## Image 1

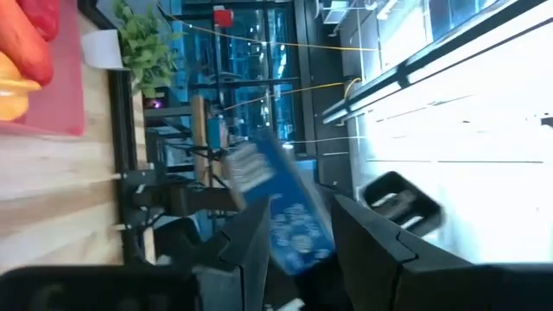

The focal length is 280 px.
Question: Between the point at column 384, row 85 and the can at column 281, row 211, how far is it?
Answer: Roughly 2.55 m.

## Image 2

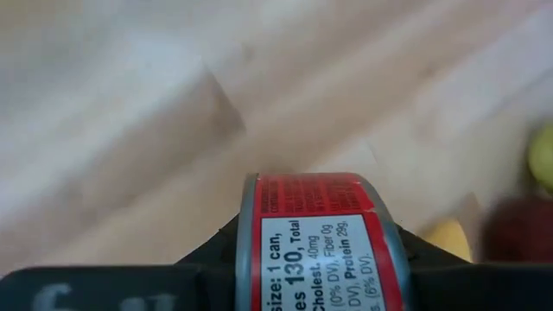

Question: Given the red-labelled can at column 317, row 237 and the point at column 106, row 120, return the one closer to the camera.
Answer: Looks like the red-labelled can at column 317, row 237.

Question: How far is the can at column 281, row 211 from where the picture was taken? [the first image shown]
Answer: It's about 0.14 m away.

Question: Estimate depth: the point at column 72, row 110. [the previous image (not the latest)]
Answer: I'd say 0.37 m.

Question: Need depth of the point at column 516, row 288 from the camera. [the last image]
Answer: I'd say 0.04 m.

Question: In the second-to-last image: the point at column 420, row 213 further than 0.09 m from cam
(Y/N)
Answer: Y

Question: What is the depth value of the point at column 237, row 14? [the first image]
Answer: Somewhere near 4.67 m.

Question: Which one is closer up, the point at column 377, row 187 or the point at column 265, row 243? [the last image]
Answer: The point at column 265, row 243 is in front.

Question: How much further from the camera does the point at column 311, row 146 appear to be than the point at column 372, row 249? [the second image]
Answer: Around 0.11 m, I think.

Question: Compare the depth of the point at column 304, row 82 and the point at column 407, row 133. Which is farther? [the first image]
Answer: the point at column 304, row 82

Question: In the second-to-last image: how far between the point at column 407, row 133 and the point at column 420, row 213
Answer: Roughly 3.54 m.

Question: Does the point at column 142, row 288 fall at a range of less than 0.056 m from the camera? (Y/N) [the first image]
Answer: Y

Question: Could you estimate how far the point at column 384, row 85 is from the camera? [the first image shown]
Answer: The depth is 2.42 m.

